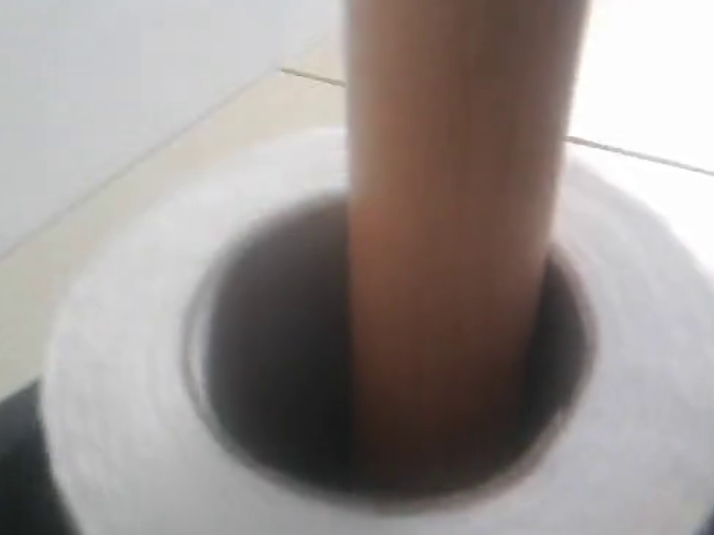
1. Across and up/down, how far is the pole @ [464, 110] from where the TCP is pointing? Give it in centimetres.
Go 0.5 centimetres right and 5.7 centimetres up.
2. How far does the pole @ [464, 110] lie from the point of view of this shot? Give it in centimetres.
The camera is 6.6 centimetres from the pole @ [464, 110].
